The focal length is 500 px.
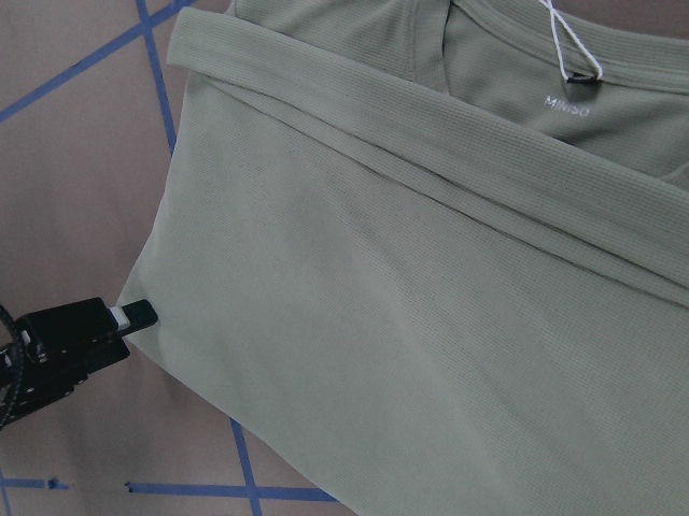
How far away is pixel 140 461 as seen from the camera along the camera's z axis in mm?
458

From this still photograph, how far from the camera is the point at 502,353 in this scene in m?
0.30

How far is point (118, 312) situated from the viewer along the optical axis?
39.3cm

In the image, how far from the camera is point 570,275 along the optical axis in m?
0.28

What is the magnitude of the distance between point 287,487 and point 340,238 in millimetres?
201

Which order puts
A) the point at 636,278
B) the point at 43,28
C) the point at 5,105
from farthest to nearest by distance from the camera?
the point at 5,105 → the point at 43,28 → the point at 636,278

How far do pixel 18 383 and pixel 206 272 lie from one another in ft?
0.47

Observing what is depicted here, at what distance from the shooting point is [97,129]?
1.425ft

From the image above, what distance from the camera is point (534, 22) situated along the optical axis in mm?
275

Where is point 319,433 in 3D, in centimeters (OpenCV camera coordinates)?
(-1.9, 12.8, 35.9)

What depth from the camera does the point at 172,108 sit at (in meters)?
0.39

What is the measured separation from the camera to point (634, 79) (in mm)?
257

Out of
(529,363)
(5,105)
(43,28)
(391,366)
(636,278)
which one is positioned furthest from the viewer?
(5,105)

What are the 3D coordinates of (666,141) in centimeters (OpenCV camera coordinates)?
(16.5, -5.9, 25.4)

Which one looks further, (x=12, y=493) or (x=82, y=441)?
(x=12, y=493)

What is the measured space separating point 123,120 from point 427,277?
29.1cm

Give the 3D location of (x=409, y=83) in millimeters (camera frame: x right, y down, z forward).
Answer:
(39, -107, 306)

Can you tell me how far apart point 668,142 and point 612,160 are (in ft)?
0.09

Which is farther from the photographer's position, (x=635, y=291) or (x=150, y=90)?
(x=150, y=90)

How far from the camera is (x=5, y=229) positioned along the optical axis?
51.2cm

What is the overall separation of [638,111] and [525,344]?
141 mm

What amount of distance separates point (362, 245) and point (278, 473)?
195 mm

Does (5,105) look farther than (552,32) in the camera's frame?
Yes
